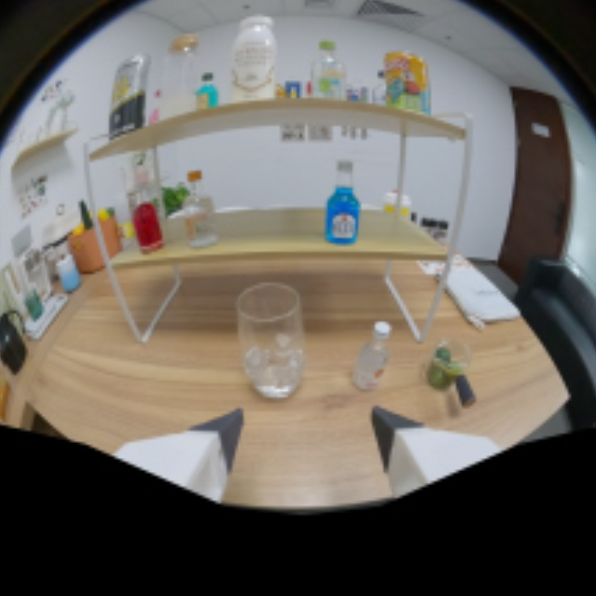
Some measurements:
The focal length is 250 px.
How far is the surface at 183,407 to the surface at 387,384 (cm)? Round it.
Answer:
27 cm
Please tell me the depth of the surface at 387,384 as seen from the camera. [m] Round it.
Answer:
0.30 m
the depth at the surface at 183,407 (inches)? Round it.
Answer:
11 in
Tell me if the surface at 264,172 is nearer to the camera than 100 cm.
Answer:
nope
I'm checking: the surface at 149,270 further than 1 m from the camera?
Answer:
nope
